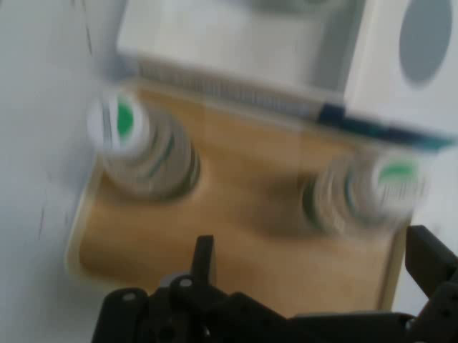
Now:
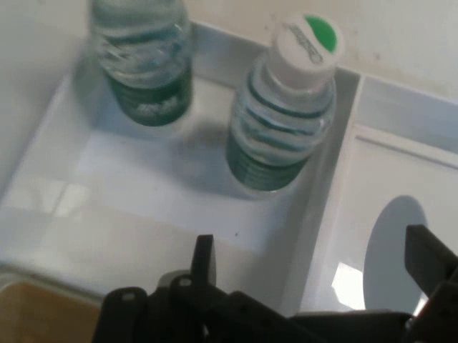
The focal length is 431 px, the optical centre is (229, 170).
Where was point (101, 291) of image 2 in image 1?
[194, 103]
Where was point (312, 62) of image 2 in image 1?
out of view
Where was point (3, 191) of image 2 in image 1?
[112, 37]
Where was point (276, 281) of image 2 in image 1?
[327, 88]
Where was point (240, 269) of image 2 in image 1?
[297, 81]
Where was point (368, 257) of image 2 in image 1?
[399, 46]
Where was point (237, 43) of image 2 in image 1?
out of view
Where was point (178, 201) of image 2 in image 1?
[245, 34]
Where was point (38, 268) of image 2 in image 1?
[147, 89]
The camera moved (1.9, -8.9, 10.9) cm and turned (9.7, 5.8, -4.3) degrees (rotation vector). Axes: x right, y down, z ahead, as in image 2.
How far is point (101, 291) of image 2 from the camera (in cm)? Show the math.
In image 1: (194, 103)
Lens distortion: small
With the camera's turn undone = (194, 103) rotated by (-9.7, -5.8, 4.3) degrees = (153, 172)
Shift in y = 172 - 291 = -119 px
Pixels from centre = 172 - 170 = 2 px
Depth = (focal length * move down - pixels from centre * move ahead) / shift = (431 * (-8.9) - 2 * 10.9) / (-119) = (-3835.9 - 21.8) / (-119) = -3857.7 / (-119) = 32.4 cm
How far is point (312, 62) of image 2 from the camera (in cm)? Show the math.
In image 1: out of view, so can't triangulate
Depth by eye ~ 18.5 cm
